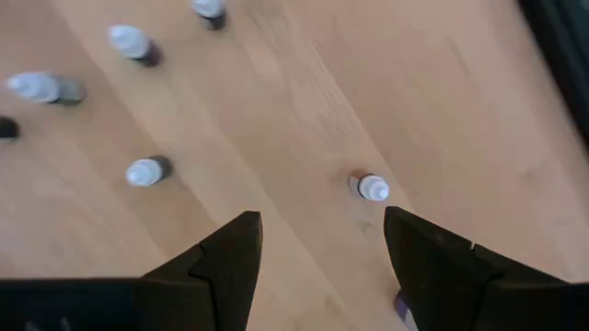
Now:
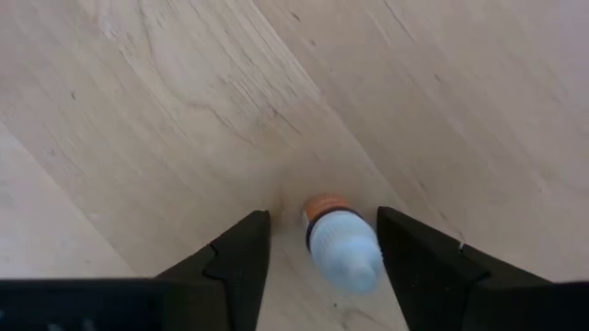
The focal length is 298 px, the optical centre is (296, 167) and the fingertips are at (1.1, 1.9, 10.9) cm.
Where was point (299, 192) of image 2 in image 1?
[349, 168]
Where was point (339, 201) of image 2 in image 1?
[368, 172]
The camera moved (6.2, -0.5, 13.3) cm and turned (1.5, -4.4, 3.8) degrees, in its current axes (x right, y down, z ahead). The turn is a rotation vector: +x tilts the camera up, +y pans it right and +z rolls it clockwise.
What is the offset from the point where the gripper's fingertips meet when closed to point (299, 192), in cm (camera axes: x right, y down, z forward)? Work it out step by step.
Match in image 1: (349, 168)
Lens distortion: small
Without the rotation = (349, 168) rotated by (-1.5, 4.4, -3.8) degrees = (373, 172)
Disparity in x = 373 - 299 = 74 px
Pixels from centre = 373 - 296 = 77 px
Depth = (focal length · move right - pixels from centre · move ahead) / disparity = (298 · 6.2 - 77 · 13.3) / 74 = (1847.6 - 1024.1) / 74 = 823.5 / 74 = 11.1 cm
Right of the camera = (x - centre x) · depth / focal length = (299 - 296) · 11.1 / 298 = 0.1 cm
Down from the camera = (y - centre y) · depth / focal length = (192 - 167) · 11.1 / 298 = 0.9 cm
From the fingertips = (right, down, depth) - fingertips = (0.1, 0.9, 11.1) - (1.1, 1.9, 10.9) = (-1.0, -1.0, 0.2) cm
Would closing now pinch that exact spot? maybe
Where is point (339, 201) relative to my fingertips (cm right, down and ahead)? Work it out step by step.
Match in image 1: (368, 172)
Lens distortion: small
Without the rotation = (368, 172) rotated by (-1.5, 4.4, -3.8) degrees = (393, 174)
Disparity in x = 393 - 339 = 54 px
Pixels from centre = 393 - 296 = 97 px
Depth = (focal length · move right - pixels from centre · move ahead) / disparity = (298 · 6.2 - 97 · 13.3) / 54 = (1847.6 - 1290.1) / 54 = 557.5 / 54 = 10.3 cm
Right of the camera = (x - centre x) · depth / focal length = (339 - 296) · 10.3 / 298 = 1.5 cm
Down from the camera = (y - centre y) · depth / focal length = (201 - 167) · 10.3 / 298 = 1.2 cm
From the fingertips = (right, down, depth) - fingertips = (1.5, 1.2, 10.3) - (1.1, 1.9, 10.9) = (0.4, -0.7, -0.6) cm
Would closing now pinch that exact spot? yes
